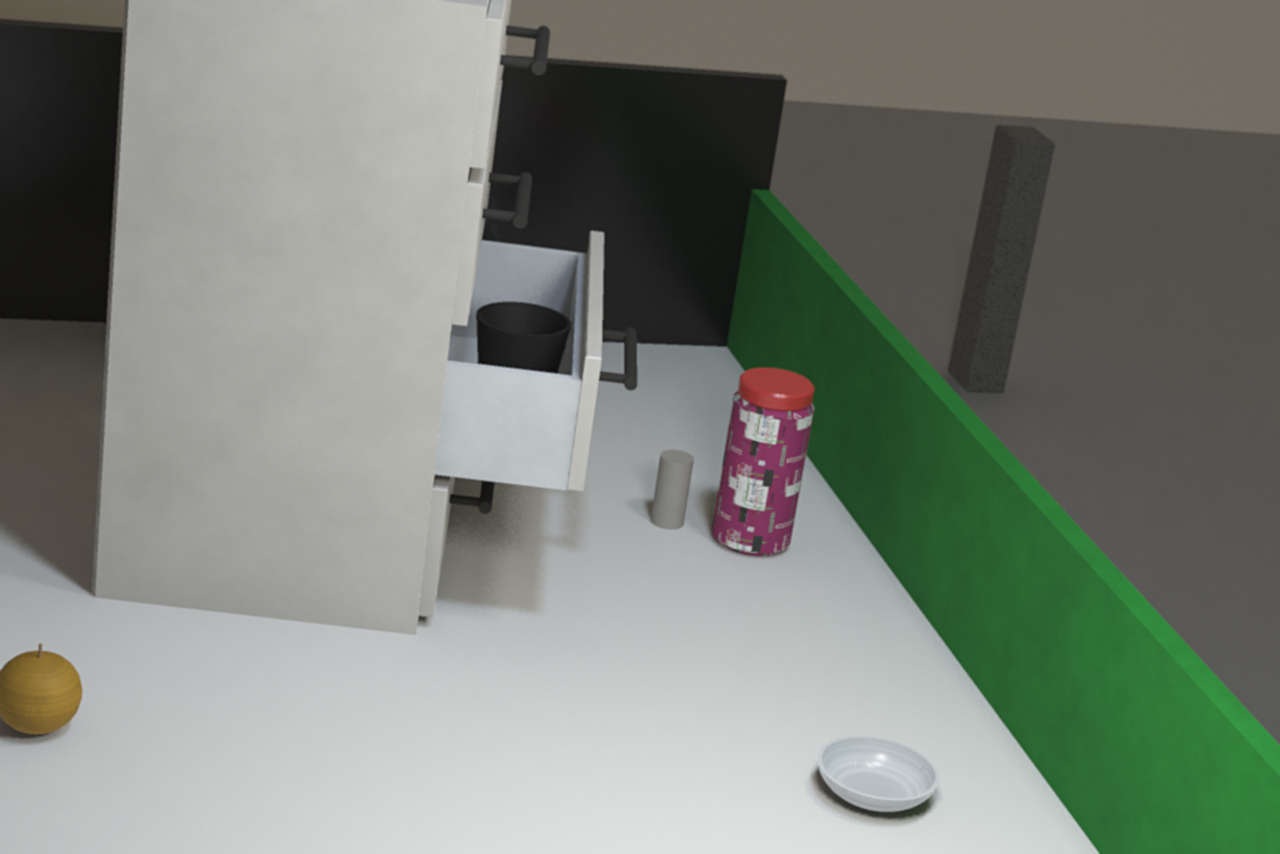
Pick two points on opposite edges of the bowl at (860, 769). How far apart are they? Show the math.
Physical size: about 8.8 cm
Opposite edges: (817, 759), (935, 788)
Apparent size = sqrt((935 - 817)^2 + (788 - 759)^2) = 122 px
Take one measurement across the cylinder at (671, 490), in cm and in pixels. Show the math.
Physical size: about 7.0 cm
Opposite edges: (666, 528), (678, 450)
Apparent size = sqrt((678 - 666)^2 + (528 - 450)^2) = 79 px
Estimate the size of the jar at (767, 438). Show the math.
Physical size: about 16.3 cm
Opposite edges: (748, 554), (779, 369)
Apparent size = sqrt((779 - 748)^2 + (554 - 369)^2) = 188 px
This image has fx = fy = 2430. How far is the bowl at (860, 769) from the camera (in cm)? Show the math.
Depth = focal length * physical size / apparent size = 2430 * 8.8 / 122 = 175.3 cm
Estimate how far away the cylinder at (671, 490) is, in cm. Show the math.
Depth = focal length * physical size / apparent size = 2430 * 7.0 / 79 = 215.3 cm
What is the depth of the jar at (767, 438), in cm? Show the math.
Depth = focal length * physical size / apparent size = 2430 * 16.3 / 188 = 210.7 cm
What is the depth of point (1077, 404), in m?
4.810
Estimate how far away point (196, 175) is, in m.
1.765
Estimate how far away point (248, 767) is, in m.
1.695
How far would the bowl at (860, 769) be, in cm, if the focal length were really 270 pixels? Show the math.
Depth = focal length * physical size / apparent size = 270 * 8.8 / 122 = 19.5 cm
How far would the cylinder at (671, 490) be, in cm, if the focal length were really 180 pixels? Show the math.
Depth = focal length * physical size / apparent size = 180 * 7.0 / 79 = 15.9 cm
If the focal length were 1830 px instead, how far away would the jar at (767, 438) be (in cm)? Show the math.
Depth = focal length * physical size / apparent size = 1830 * 16.3 / 188 = 158.7 cm
